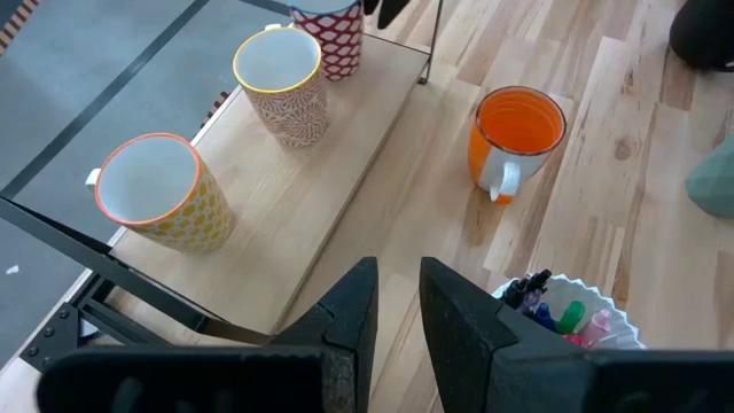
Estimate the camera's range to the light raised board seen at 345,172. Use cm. 41.7 centimeters.
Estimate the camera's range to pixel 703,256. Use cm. 40.4 centimeters.
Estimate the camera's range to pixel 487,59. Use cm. 54.3 centimeters.
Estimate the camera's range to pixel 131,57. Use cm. 180.0 centimeters.
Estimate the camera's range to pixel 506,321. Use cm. 6.8 centimeters.
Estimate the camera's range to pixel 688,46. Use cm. 50.6 centimeters.
